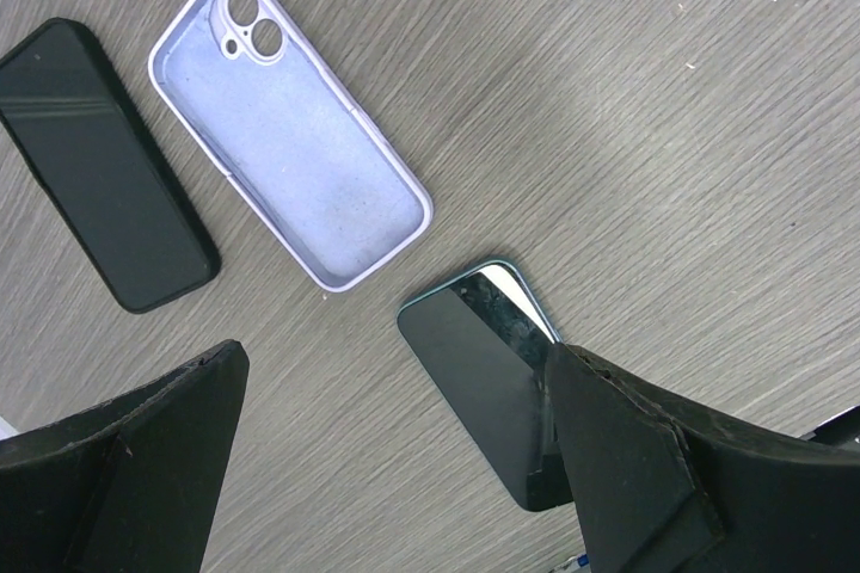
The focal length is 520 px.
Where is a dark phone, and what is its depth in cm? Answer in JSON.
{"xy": [100, 167], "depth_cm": 27.8}
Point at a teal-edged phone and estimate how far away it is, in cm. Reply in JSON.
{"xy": [474, 351], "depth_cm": 27.0}
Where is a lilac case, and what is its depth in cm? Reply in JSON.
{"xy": [303, 156], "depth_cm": 25.8}
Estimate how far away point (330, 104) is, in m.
0.246
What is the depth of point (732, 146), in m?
0.218
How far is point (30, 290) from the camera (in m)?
0.333
